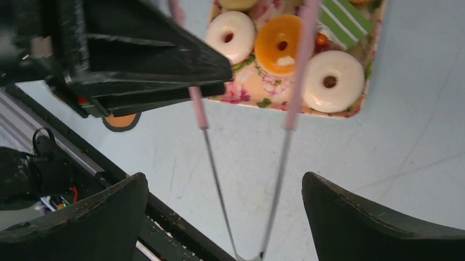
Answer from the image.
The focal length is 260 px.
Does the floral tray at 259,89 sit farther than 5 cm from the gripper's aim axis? yep
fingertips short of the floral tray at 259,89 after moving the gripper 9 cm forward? yep
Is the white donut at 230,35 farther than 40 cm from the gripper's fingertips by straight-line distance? nope
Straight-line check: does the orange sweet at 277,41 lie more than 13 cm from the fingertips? yep
